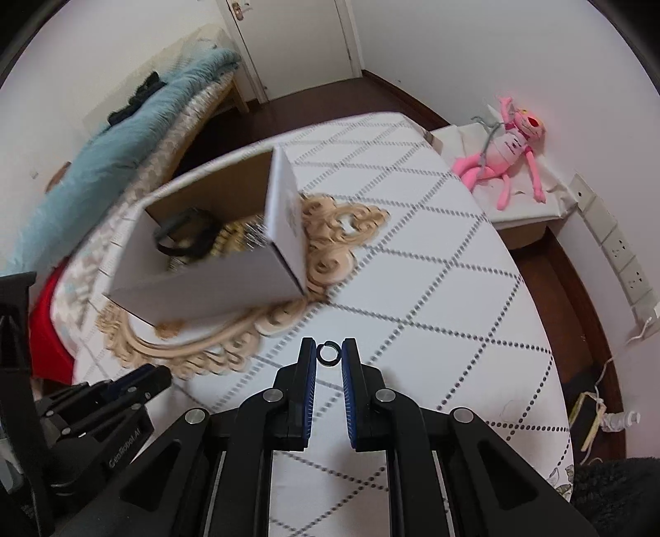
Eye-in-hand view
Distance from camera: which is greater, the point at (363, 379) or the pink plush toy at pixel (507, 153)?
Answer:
pink plush toy at pixel (507, 153)
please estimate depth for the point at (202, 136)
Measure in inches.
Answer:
66.7
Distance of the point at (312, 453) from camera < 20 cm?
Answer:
yep
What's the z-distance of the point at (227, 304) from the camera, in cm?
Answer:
19.3
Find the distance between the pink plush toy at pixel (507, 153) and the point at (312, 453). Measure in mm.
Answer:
752
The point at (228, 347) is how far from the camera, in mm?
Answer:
190
